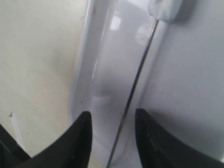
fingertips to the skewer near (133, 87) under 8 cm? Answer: Yes
